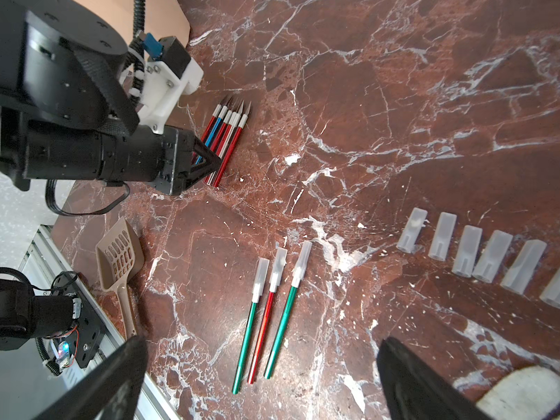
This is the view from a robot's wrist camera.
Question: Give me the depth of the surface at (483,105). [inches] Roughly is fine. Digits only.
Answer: 10

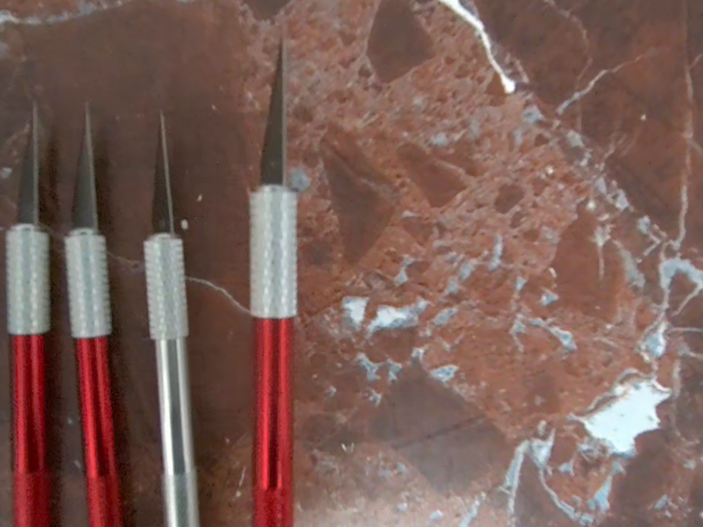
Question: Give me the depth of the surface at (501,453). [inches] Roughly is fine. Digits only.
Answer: 5

